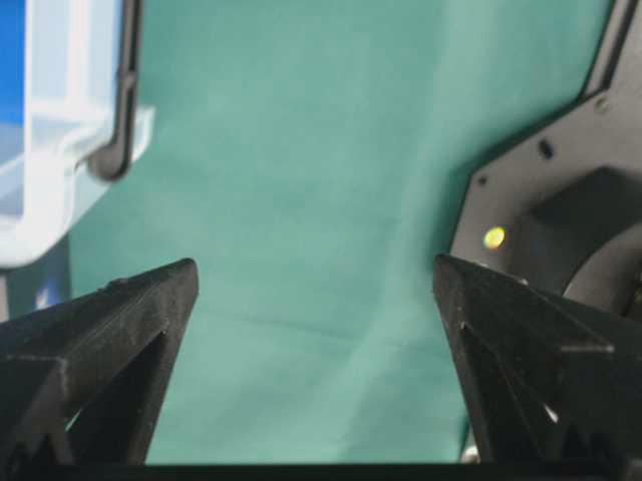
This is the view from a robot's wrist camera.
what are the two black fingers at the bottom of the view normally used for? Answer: gripping and holding objects
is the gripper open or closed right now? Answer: open
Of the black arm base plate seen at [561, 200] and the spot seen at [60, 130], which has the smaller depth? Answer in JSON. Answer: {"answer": "spot seen at [60, 130]"}
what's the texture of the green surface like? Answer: mostly smooth with faint creases
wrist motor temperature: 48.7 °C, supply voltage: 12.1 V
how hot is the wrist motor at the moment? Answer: the wrist motor is at 48.7 °c.
